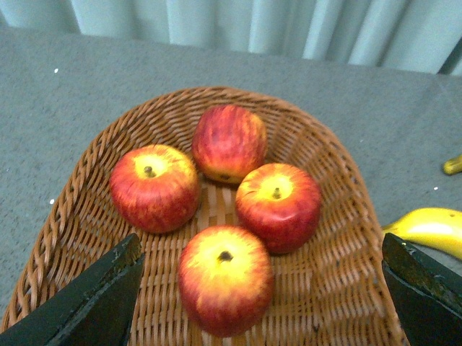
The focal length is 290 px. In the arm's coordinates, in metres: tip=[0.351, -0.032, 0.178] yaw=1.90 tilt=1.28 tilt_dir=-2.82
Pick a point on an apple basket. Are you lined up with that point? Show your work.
Apple basket: at (333, 300)
Where the gripper would land, going straight down: (234, 324)
Gap right in the picture ≈ 0.077 m
Gap up in the picture ≈ 0.027 m
Picture right, in the arm's axes = (cos(yaw), sin(yaw)) = (cos(1.90), sin(1.90)) = (-0.323, 0.946)
Picture up, in the arm's axes = (-sin(yaw), cos(yaw)) = (-0.946, -0.323)
Move = gap right × picture right + gap up × picture up = 0.077 × (-0.323, 0.946) + 0.027 × (-0.946, -0.323) = (-0.050, 0.064) m
Target = tip + move = (0.351, -0.032) + (-0.050, 0.064) = (0.301, 0.032) m
Length of the move = √((-0.050)² + 0.064²) = 0.081 m
Lined up (within 0.02 m)? 0.081 ≥ 0.02, so no
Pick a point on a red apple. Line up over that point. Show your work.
Red apple: at (278, 196)
Where the gripper would land, going straight down: (234, 324)
Gap right in the picture ≈ 0.031 m
Gap up in the picture ≈ 0.084 m
Picture right, in the arm's axes = (cos(yaw), sin(yaw)) = (cos(1.90), sin(1.90)) = (-0.323, 0.946)
Picture up, in the arm's axes = (-sin(yaw), cos(yaw)) = (-0.946, -0.323)
Move = gap right × picture right + gap up × picture up = 0.031 × (-0.323, 0.946) + 0.084 × (-0.946, -0.323) = (-0.089, 0.002) m
Target = tip + move = (0.351, -0.032) + (-0.089, 0.002) = (0.262, -0.030) m
Length of the move = √((-0.089)² + 0.002²) = 0.089 m
Lined up to begin with (within 0.02 m)? 0.089 ≥ 0.02, so no
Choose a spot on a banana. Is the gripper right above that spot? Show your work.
Banana: at (432, 227)
Where the gripper would land, going straight down: (234, 324)
Gap right in the picture ≈ 0.184 m
Gap up in the picture ≈ 0.094 m
Picture right, in the arm's axes = (cos(yaw), sin(yaw)) = (cos(1.90), sin(1.90)) = (-0.323, 0.946)
Picture up, in the arm's axes = (-sin(yaw), cos(yaw)) = (-0.946, -0.323)
Move = gap right × picture right + gap up × picture up = 0.184 × (-0.323, 0.946) + 0.094 × (-0.946, -0.323) = (-0.148, 0.144) m
Target = tip + move = (0.351, -0.032) + (-0.148, 0.144) = (0.203, 0.112) m
Length of the move = √((-0.148)² + 0.144²) = 0.206 m
Lined up (within 0.02 m)? 0.206 ≥ 0.02, so no
